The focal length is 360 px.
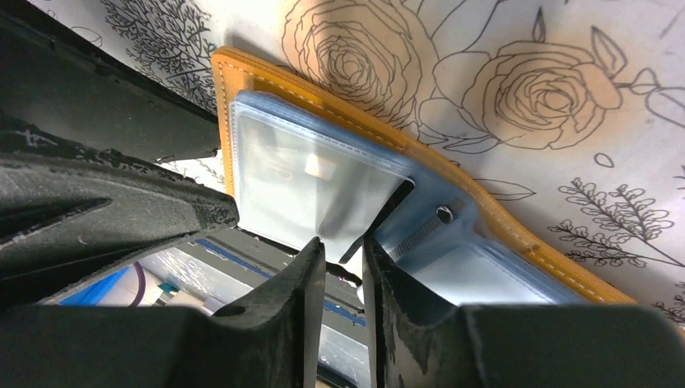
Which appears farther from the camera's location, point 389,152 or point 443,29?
point 389,152

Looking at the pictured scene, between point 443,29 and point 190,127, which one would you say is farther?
point 190,127

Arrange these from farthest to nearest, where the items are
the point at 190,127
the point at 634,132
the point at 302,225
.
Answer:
the point at 302,225 → the point at 190,127 → the point at 634,132

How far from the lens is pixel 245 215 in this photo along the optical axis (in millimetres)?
155

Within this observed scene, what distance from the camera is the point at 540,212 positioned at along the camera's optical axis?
9.5cm

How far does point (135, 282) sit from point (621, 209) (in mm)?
787

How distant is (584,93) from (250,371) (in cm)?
7.5

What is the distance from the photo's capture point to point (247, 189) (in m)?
0.14

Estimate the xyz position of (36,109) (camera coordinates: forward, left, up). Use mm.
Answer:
(105, 90, 25)

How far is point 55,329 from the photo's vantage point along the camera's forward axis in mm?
33

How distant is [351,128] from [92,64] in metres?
0.08

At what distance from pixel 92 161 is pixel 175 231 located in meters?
0.03

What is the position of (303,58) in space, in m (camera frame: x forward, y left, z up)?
(0.092, 0.010, 0.035)

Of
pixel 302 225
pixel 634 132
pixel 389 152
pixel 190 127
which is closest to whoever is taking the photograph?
pixel 634 132

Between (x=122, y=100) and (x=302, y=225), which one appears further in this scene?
(x=302, y=225)

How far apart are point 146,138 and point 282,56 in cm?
6.1

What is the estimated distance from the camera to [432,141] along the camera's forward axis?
93mm

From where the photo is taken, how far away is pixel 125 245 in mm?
102

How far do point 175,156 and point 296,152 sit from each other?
0.05 meters

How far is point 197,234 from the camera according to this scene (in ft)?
0.36

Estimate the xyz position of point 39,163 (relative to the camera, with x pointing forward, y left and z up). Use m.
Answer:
(0.074, 0.063, 0.006)

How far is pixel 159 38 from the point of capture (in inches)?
4.43

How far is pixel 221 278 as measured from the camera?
36.2 cm
